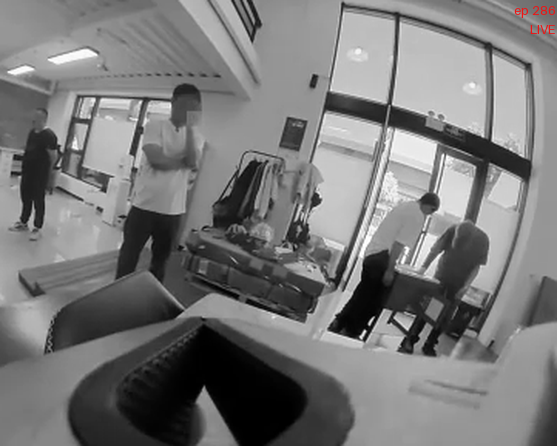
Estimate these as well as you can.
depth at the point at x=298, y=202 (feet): 9.5
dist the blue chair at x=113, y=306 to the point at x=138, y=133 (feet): 14.2
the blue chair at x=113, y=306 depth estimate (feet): 1.1
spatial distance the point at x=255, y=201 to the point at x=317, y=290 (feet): 3.9
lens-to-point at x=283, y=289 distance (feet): 6.6
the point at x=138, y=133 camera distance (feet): 11.7
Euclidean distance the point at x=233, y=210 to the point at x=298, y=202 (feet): 2.6
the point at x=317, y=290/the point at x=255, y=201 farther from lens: point at x=255, y=201
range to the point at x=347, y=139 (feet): 10.7
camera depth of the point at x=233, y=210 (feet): 9.1
